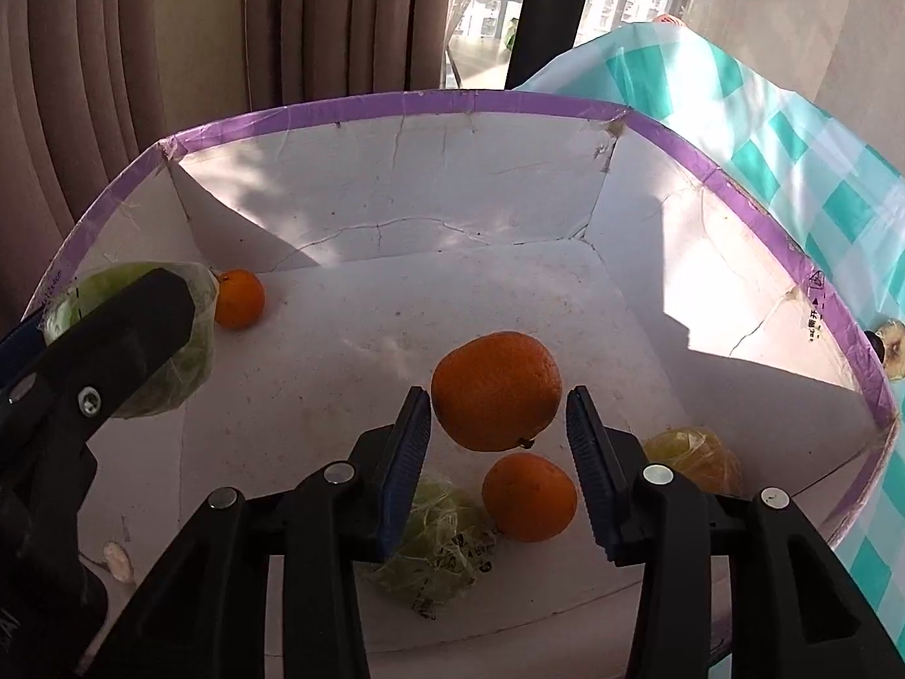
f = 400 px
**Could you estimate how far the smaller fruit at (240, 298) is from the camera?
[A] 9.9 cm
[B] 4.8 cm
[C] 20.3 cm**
[C] 20.3 cm

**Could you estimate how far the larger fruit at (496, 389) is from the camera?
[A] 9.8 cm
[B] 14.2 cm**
[A] 9.8 cm

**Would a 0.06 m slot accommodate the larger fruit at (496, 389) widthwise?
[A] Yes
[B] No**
[A] Yes

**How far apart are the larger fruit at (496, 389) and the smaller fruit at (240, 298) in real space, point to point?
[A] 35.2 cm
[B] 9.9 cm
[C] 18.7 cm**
[C] 18.7 cm

